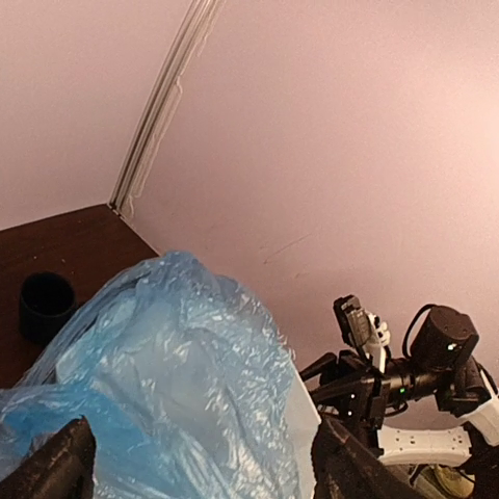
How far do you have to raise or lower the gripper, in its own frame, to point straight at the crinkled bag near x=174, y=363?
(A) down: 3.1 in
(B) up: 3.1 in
(A)
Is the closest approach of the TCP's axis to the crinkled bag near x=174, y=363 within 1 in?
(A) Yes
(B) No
(B)
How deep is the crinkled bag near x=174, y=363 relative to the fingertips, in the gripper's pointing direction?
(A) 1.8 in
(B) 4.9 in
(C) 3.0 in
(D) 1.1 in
(B)
